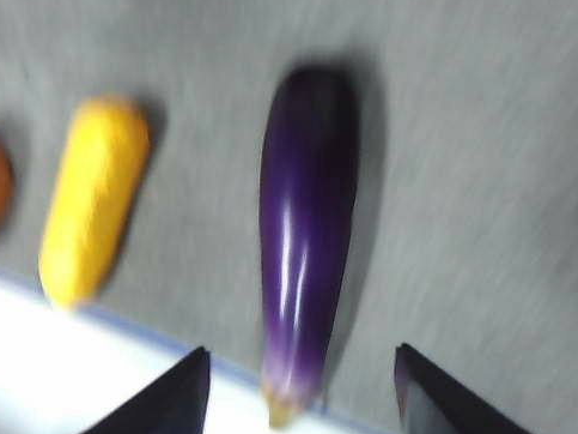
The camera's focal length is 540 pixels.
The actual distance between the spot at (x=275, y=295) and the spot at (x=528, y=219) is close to 12.8 cm.
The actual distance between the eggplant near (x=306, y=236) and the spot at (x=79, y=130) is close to 16.2 cm.
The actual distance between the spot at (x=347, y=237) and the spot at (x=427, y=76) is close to 9.5 cm.
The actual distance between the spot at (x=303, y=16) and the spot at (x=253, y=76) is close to 4.4 cm.
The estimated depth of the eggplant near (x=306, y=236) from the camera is 25.5 cm.
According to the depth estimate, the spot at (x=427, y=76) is 28.3 cm from the camera.
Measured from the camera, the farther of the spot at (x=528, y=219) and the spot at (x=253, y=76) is the spot at (x=253, y=76).
